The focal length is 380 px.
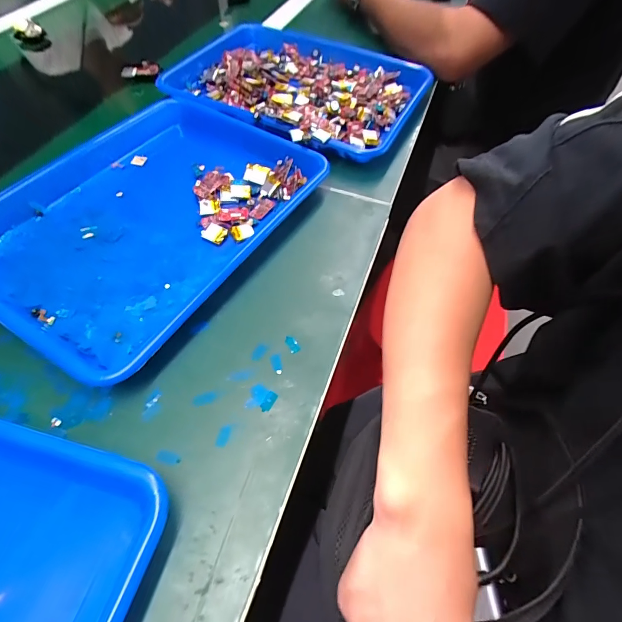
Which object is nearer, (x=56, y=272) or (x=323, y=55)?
(x=56, y=272)

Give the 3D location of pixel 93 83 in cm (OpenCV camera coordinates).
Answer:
(-75.8, -79.3, 131.0)

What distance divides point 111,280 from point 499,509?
1.307 feet

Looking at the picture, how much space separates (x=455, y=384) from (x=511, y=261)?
9.1 cm

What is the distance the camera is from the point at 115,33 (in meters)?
1.128

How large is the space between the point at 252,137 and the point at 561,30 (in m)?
0.466

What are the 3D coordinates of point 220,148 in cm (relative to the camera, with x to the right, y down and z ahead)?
(-11.3, -20.3, 46.8)

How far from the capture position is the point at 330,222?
1.350ft

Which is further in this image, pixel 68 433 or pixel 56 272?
pixel 56 272

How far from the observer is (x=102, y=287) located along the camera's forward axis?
0.338 meters

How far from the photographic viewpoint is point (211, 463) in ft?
0.876

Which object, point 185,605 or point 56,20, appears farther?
point 56,20

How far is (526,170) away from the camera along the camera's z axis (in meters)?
0.233

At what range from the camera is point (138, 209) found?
399 millimetres

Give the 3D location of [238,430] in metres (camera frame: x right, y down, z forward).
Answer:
(-0.054, 0.090, 0.282)

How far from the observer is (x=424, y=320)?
0.259 meters

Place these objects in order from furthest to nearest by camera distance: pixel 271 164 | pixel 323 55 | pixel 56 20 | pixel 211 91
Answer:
pixel 56 20
pixel 323 55
pixel 211 91
pixel 271 164

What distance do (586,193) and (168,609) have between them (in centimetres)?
34.3

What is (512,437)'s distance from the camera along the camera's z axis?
1.110 feet

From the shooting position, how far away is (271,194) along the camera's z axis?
16.29 inches

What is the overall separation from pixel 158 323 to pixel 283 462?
155 millimetres

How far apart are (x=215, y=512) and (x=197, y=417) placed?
68 mm

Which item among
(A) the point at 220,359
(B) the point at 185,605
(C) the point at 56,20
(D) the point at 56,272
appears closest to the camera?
(B) the point at 185,605
